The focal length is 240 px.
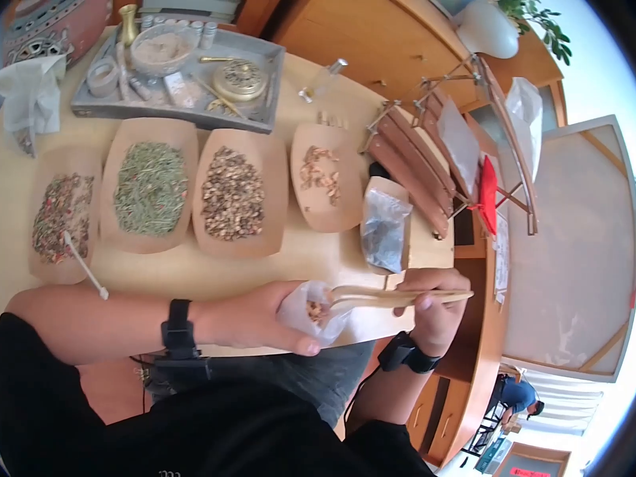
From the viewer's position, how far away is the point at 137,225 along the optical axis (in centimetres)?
23.3

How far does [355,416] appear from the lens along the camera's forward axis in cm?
37.9

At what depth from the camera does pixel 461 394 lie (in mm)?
674

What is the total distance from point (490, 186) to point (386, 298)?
386 millimetres

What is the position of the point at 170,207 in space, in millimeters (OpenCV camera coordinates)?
(-172, -37, 248)

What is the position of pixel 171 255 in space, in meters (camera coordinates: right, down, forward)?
(-0.169, 0.020, 0.247)

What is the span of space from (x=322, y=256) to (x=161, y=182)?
0.851ft

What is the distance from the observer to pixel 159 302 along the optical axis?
8.61 inches

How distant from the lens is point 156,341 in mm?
204

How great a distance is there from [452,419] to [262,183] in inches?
42.22

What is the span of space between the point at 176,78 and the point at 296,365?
0.599 metres

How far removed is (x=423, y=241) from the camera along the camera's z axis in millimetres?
530

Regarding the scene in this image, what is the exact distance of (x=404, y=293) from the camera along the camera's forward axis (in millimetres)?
242

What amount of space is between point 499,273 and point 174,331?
96.1 centimetres

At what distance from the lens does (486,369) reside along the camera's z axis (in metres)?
0.689

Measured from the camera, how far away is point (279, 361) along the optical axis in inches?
19.57

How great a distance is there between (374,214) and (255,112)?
265 millimetres

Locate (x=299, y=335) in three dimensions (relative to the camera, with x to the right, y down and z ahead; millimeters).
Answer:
(-18, 100, 236)
